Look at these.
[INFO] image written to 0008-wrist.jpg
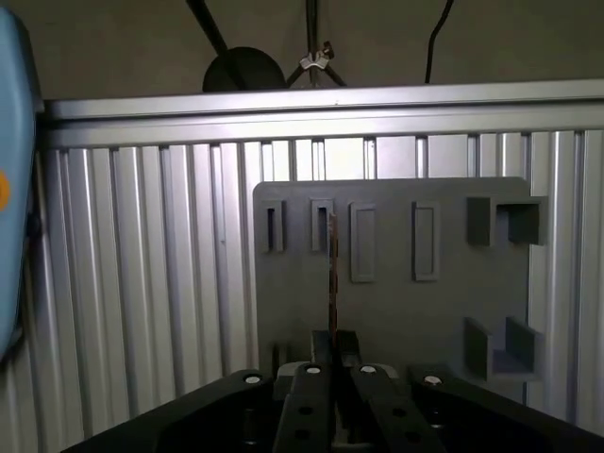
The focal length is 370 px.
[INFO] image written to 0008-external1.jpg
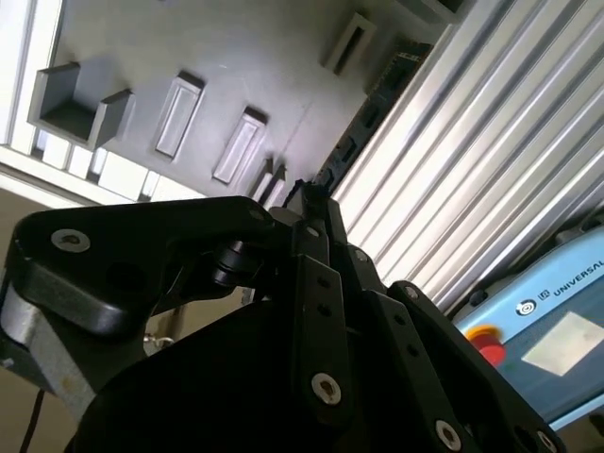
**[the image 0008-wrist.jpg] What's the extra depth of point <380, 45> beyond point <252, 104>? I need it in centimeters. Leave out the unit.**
83.8

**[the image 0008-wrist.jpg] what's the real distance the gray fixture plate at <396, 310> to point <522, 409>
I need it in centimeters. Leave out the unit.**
19.6

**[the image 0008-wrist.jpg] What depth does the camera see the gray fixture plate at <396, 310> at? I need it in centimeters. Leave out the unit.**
28.5

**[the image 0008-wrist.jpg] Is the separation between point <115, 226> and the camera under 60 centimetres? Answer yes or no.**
yes

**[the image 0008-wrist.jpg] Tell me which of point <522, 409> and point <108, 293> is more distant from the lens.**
point <108, 293>

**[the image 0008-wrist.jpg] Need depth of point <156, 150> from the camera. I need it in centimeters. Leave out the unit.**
28.8

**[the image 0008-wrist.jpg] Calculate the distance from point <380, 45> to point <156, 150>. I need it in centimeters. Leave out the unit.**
102.9

